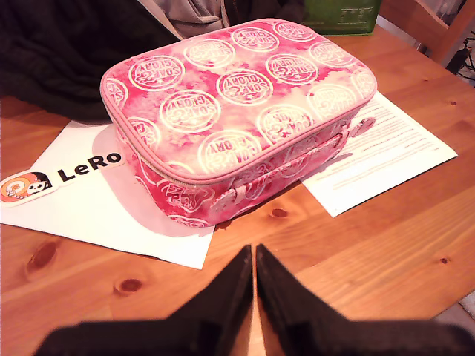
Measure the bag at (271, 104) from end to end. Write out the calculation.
Physical size ≈ 24.9 cm
Opposite edges: (126, 158), (367, 69)
Size in pixels = √((367 − 126)² + (158 − 69)²) = 257 px
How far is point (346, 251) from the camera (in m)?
0.313
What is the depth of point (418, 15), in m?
0.659
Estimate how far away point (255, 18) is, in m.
0.507
